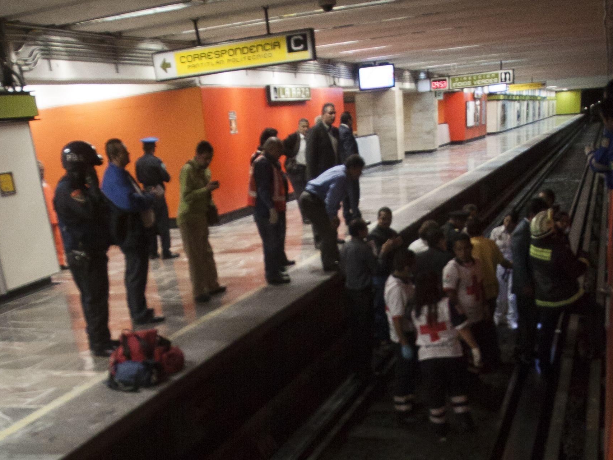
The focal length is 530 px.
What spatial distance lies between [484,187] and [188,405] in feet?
39.3

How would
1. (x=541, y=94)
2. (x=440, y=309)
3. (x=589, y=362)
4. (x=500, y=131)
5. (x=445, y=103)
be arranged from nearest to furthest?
1. (x=440, y=309)
2. (x=589, y=362)
3. (x=445, y=103)
4. (x=500, y=131)
5. (x=541, y=94)

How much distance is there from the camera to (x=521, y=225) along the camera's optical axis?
527 cm

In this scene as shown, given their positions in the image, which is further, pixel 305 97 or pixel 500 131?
pixel 500 131

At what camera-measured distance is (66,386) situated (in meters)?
4.31

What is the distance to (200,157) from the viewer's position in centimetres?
583

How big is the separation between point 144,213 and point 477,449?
3722 mm

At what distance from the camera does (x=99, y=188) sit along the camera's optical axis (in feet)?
15.1

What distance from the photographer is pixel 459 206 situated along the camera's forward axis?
12.3 metres

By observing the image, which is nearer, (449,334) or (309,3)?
(449,334)

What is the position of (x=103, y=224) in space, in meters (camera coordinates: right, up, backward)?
(-1.77, 0.05, -4.64)

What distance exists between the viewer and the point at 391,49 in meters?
13.8

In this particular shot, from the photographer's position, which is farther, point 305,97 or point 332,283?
point 305,97

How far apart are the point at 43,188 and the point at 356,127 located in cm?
2206

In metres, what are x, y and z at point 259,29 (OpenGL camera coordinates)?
(-0.81, 3.45, -9.19)

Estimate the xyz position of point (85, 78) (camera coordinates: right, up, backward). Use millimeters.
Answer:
(-3362, 2299, -8065)

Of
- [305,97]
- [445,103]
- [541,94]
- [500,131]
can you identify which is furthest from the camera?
[541,94]

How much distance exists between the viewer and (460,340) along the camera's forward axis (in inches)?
216

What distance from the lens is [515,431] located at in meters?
5.12

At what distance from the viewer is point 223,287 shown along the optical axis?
644 cm

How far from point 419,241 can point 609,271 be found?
12.6 ft

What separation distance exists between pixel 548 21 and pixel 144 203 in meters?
9.28

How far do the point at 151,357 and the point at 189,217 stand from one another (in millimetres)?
2034
